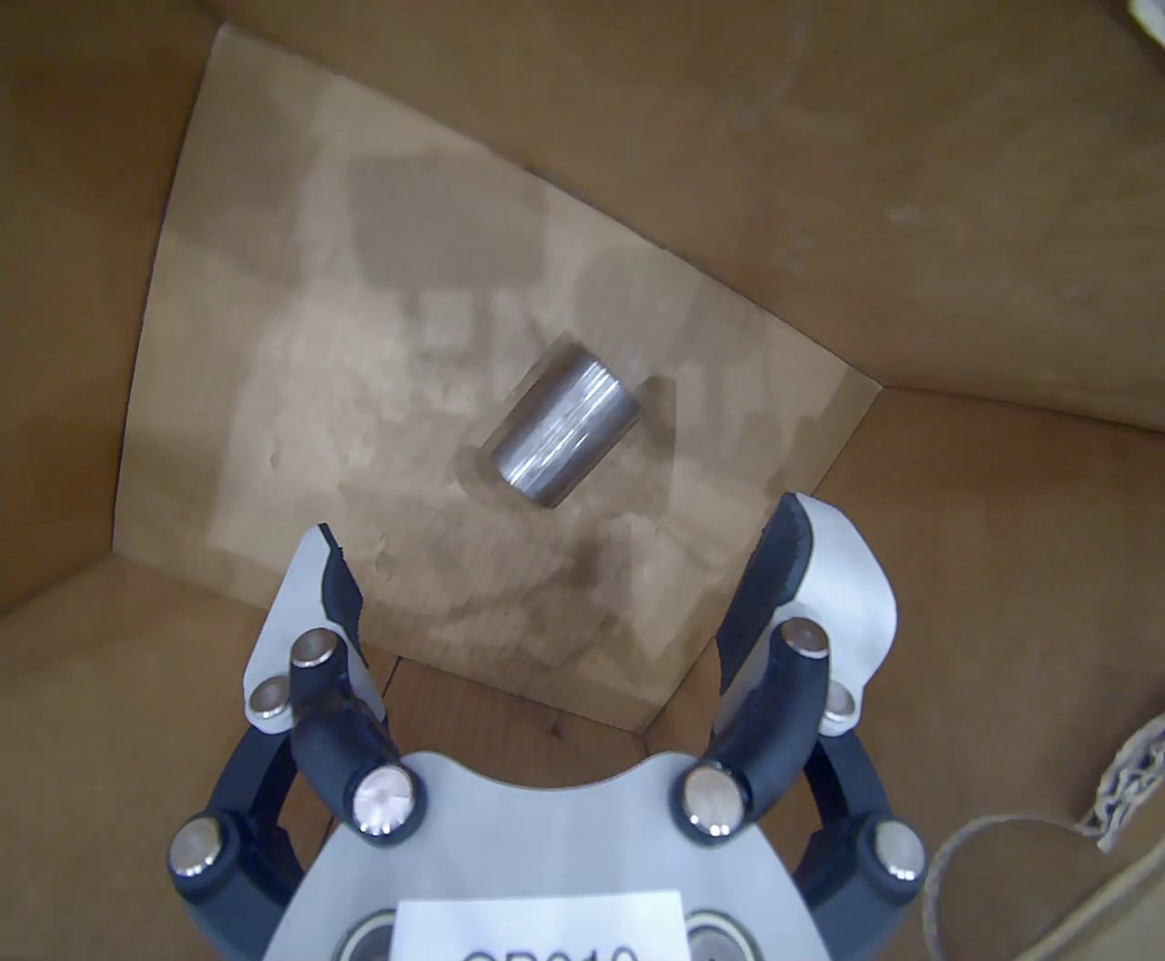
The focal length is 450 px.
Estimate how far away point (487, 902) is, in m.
0.060
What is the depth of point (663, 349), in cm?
19.2
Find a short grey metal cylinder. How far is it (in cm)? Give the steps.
Pixel: (563, 430)
Edges: (502, 482), (609, 369)
Size in the image = √((609 − 502)² + (482 − 369)²) = 156 px
Real size ≈ 6.0 cm
Distance from the camera = focal length × real size ÷ size in the image = 450 × 6.0 ÷ 156 = 17.3 cm
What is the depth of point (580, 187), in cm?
16.1
